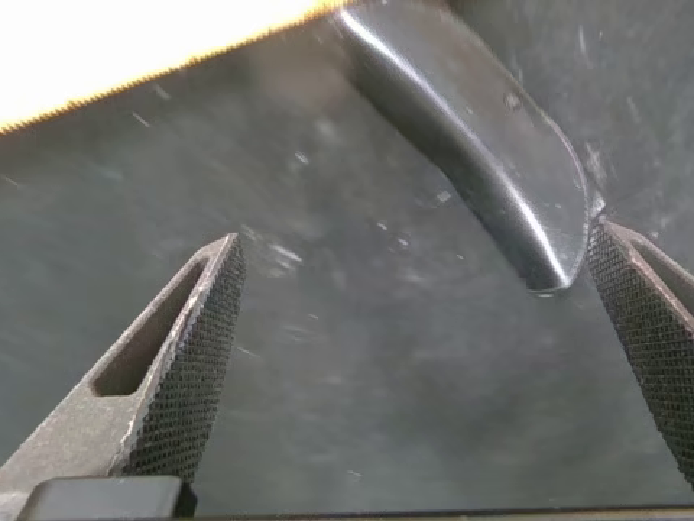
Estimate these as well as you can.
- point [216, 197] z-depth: 10 in
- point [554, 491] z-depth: 11 in
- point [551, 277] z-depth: 9 in
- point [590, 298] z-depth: 11 in
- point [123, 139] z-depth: 10 in
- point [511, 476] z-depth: 11 in
